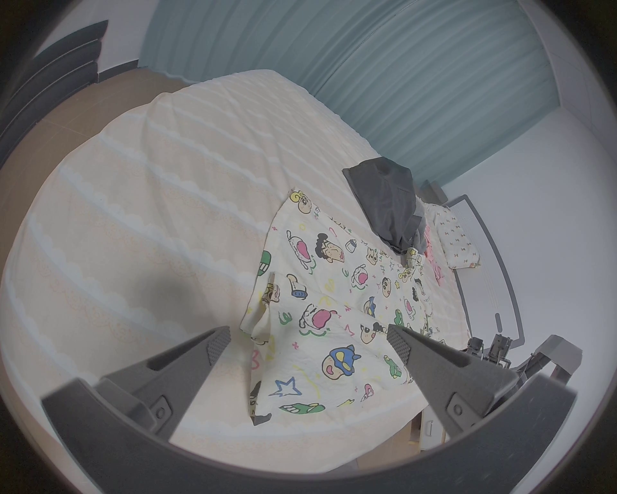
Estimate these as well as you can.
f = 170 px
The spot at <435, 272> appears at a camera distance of 68.9 centimetres.
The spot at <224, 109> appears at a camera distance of 28.2 centimetres.
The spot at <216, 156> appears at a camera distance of 22.1 centimetres.
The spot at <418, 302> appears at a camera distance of 40.9 centimetres.
